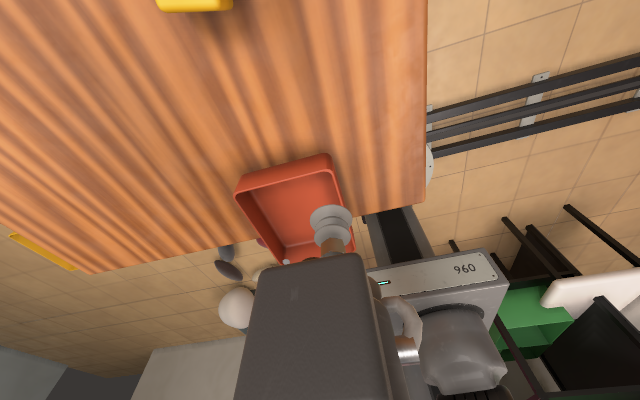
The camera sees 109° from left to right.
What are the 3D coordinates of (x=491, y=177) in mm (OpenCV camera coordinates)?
(964, -127, 1296)

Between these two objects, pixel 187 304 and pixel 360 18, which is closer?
pixel 360 18

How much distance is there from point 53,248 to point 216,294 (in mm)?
1795

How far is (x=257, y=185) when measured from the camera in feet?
1.053

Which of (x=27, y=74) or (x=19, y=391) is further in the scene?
(x=19, y=391)

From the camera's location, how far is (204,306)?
2197 millimetres

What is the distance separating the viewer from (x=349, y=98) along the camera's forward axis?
0.966 ft

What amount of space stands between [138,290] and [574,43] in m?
3.094

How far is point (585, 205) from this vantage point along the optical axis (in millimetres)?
1456

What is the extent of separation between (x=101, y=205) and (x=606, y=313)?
79.60 inches

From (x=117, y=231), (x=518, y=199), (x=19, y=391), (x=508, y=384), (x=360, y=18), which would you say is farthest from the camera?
(x=19, y=391)

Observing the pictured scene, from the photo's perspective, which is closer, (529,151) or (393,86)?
(393,86)

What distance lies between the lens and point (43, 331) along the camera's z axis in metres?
2.472

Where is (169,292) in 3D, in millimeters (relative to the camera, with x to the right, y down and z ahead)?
(-1316, 809, 2016)

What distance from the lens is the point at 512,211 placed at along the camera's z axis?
58.05 inches

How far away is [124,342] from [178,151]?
363.6 cm

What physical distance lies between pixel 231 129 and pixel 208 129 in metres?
0.031

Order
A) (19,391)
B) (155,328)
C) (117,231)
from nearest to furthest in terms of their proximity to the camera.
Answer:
(117,231) → (155,328) → (19,391)

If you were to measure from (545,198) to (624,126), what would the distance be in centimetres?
46.4

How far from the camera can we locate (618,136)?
1152mm

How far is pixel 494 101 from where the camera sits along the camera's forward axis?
987mm

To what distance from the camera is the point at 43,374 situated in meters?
2.966

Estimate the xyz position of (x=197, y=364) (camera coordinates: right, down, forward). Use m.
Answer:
(-1.377, 1.849, 2.591)
